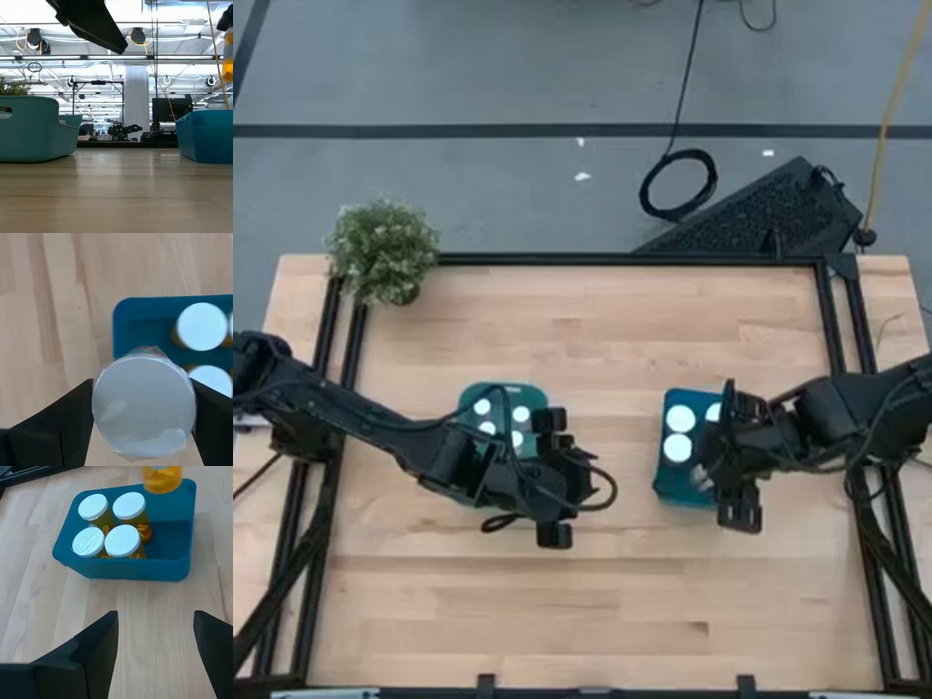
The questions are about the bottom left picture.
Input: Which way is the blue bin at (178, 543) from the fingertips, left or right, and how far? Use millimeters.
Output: right by 49 millimeters
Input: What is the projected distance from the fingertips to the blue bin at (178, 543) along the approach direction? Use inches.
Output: about 8.4 inches
